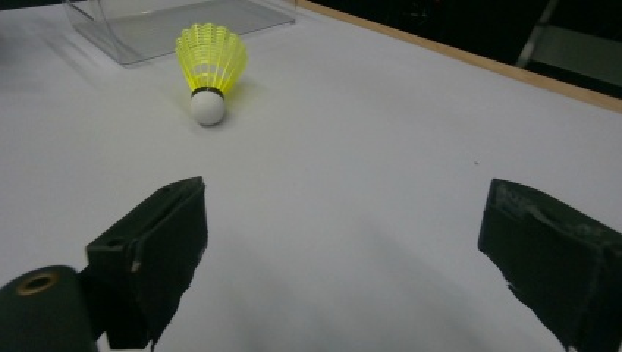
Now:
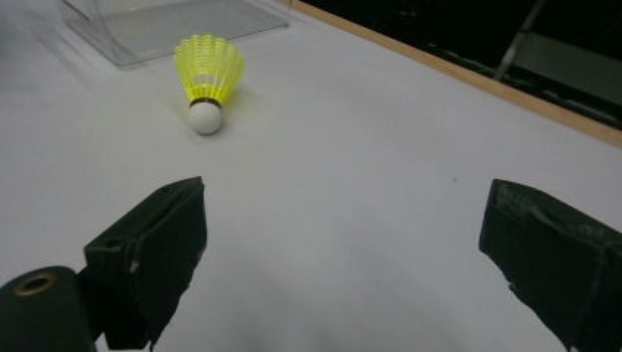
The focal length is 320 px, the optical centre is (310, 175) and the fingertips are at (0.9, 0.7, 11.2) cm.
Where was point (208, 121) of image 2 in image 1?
[210, 111]
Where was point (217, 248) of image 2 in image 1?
[219, 246]
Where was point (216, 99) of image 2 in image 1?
[218, 88]
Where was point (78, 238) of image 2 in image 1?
[79, 236]
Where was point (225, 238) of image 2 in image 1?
[227, 235]
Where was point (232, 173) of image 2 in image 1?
[235, 164]
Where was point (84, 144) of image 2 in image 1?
[85, 139]
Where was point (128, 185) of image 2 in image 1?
[127, 177]
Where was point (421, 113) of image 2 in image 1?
[436, 99]
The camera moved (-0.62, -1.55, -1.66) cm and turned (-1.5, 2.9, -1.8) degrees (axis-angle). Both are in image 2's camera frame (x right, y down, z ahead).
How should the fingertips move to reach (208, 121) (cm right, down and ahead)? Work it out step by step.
In image 1: (210, 111)
Lens distortion: small
Without the rotation = (210, 111) rotated by (1.5, -2.9, 1.8) degrees = (194, 98)
Parallax in y = 98 - 121 = -23 px
Pixels from centre = 98 - 175 = -77 px
Depth = (focal length * move down - pixels from centre * move ahead) / parallax = (320 * (-1.55) - (-77) * (-1.66)) / (-23) = (-496 - 127.82) / (-23) = -623.82 / (-23) = 27.1 cm
Right of the camera = (x - centre x) * depth / focal length = (208 - 310) * 27.1 / 320 = -8.6 cm
Down from the camera = (y - centre y) * depth / focal length = (121 - 175) * 27.1 / 320 = -4.6 cm
From the fingertips = (right, down, depth) - fingertips = (-8.6, -4.6, 27.1) - (0.9, 0.7, 11.2) = (-9.5, -5.3, 15.9) cm
Between the fingers? no
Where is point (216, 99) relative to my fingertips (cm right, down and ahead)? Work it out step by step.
In image 1: (218, 88)
Lens distortion: small
Without the rotation = (218, 88) rotated by (1.5, -2.9, 1.8) degrees = (202, 74)
Parallax in y = 74 - 99 = -25 px
Pixels from centre = 74 - 175 = -101 px
Depth = (focal length * move down - pixels from centre * move ahead) / parallax = (320 * (-1.55) - (-101) * (-1.66)) / (-25) = (-496 - 167.66) / (-25) = -663.66 / (-25) = 26.5 cm
Right of the camera = (x - centre x) * depth / focal length = (216 - 310) * 26.5 / 320 = -7.8 cm
Down from the camera = (y - centre y) * depth / focal length = (99 - 175) * 26.5 / 320 = -6.3 cm
From the fingertips = (right, down, depth) - fingertips = (-7.8, -6.3, 26.5) - (0.9, 0.7, 11.2) = (-8.7, -7.0, 15.3) cm
Between the fingers? no
